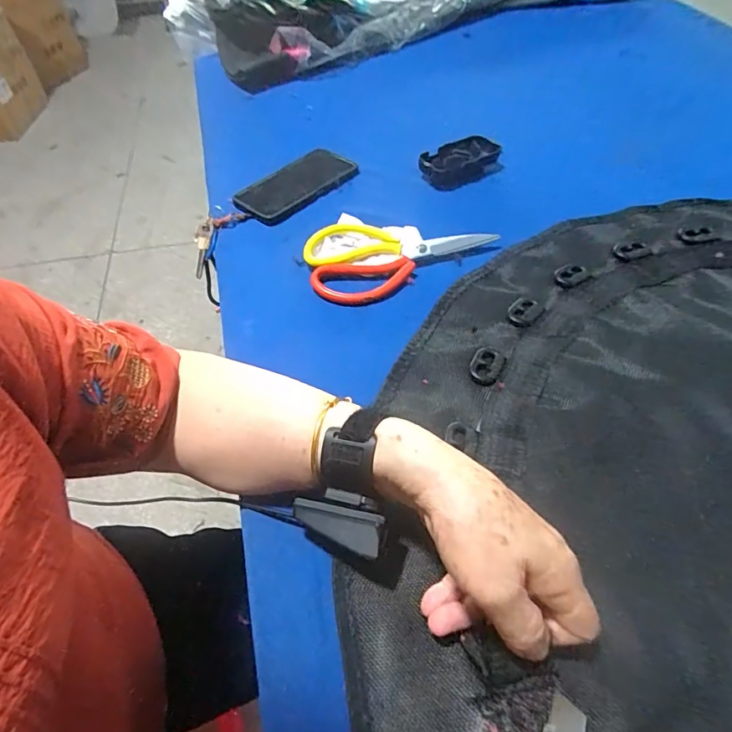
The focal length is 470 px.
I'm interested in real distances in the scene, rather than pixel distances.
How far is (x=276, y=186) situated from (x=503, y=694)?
1.933ft

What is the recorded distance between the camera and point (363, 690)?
0.919ft

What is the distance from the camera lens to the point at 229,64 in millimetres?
851

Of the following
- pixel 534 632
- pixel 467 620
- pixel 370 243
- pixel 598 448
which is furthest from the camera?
pixel 370 243

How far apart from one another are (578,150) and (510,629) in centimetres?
92.8

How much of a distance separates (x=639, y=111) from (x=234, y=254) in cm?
78.4

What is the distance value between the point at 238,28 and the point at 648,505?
98.7 cm

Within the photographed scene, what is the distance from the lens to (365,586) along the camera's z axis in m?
0.316

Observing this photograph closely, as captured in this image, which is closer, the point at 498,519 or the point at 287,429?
the point at 498,519

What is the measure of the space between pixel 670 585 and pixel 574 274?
1.027ft

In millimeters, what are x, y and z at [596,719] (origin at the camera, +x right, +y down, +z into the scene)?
(126, 198, 269)

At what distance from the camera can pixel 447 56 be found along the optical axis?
3.185 feet

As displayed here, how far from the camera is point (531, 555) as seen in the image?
0.833ft

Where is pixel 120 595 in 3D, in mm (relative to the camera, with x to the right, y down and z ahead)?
(-212, 197, 377)

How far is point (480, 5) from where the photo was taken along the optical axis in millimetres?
1038

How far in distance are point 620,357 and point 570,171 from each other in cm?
62.4

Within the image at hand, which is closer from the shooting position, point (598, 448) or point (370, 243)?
point (598, 448)

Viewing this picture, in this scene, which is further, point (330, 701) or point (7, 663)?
point (330, 701)

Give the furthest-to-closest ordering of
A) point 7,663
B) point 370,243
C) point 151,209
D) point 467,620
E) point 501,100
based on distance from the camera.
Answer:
point 151,209
point 501,100
point 370,243
point 467,620
point 7,663

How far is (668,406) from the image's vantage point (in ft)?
1.360

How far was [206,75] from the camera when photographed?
90.9 centimetres

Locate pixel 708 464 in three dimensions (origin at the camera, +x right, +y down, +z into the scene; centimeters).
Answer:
(25.3, 7.6, 37.8)

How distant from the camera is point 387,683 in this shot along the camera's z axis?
28.3 centimetres
